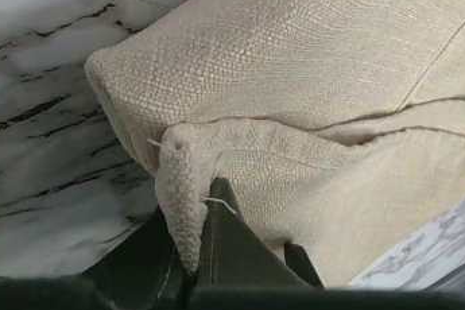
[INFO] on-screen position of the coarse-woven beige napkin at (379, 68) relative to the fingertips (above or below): Above
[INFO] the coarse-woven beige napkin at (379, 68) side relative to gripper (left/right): Right
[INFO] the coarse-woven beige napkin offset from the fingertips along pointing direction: 48 mm
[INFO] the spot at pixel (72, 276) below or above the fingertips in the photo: Below
